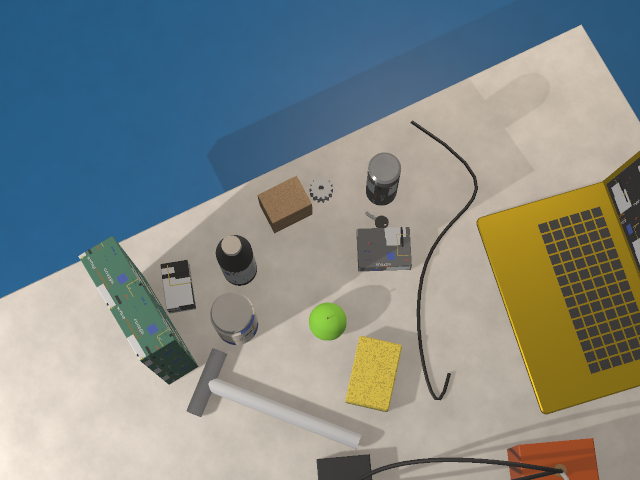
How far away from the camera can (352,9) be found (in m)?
2.93

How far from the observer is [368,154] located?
1.91 m

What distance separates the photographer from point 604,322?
182.5 cm

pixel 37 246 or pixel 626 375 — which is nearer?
pixel 626 375

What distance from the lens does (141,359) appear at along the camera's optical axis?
1.54 m

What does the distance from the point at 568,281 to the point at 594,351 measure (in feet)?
0.40

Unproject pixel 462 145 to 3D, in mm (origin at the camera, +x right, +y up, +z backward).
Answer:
(247, 164, -1915)

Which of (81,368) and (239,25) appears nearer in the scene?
(81,368)

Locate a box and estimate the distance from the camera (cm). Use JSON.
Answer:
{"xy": [178, 286], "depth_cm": 182.2}

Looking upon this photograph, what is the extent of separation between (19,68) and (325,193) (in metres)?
1.35

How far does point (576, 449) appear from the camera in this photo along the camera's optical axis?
5.495 ft

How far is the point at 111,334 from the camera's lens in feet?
6.04

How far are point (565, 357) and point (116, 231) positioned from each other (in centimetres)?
135.9

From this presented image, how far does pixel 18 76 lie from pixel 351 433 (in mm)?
1586

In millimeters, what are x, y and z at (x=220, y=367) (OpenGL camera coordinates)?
(-163, -208, -1806)

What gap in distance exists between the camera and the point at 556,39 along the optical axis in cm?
196.2

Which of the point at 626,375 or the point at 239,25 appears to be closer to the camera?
the point at 626,375

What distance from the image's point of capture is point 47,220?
280.0cm
